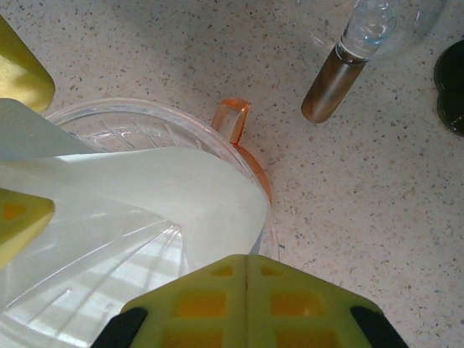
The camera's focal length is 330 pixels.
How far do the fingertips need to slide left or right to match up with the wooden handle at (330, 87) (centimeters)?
Just about 5.1 centimeters to the right.
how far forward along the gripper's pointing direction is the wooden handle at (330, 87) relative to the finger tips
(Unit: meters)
Approximately 0.125 meters.
